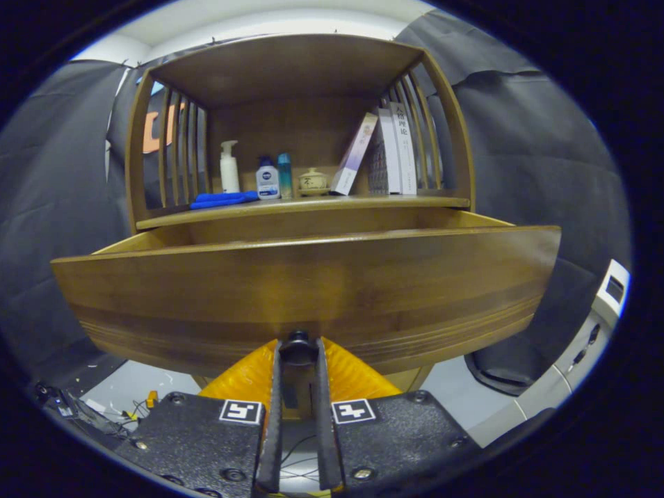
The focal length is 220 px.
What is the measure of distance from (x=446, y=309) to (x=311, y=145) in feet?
1.93

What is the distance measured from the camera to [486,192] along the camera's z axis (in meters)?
0.73

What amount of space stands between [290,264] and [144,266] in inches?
4.19

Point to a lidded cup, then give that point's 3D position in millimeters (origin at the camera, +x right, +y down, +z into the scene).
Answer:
[312, 181], at (-45, -190, 529)

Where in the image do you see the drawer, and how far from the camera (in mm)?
(303, 283), 135 mm

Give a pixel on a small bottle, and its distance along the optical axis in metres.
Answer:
[267, 179], 0.553 metres

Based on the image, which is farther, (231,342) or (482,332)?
(482,332)

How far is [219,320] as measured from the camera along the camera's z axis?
0.440 ft

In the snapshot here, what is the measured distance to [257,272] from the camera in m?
0.13

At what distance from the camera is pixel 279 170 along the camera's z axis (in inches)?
21.80

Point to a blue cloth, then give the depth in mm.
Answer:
(223, 199), 452 mm

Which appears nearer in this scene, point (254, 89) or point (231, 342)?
point (231, 342)

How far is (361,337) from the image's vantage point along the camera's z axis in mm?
151

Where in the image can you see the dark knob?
(297, 344)

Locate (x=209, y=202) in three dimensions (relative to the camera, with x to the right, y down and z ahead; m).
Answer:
(-0.274, -0.125, 0.444)

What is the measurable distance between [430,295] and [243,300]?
0.13 meters

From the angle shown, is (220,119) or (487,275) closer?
(487,275)

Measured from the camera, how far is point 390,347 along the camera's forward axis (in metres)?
0.16

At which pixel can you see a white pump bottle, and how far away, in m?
[229, 168], 0.492 m

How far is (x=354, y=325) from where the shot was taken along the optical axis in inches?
5.82

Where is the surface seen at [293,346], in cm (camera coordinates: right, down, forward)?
(-2.2, 6.8, 12.4)

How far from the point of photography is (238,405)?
0.06 meters

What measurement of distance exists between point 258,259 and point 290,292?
3.1cm
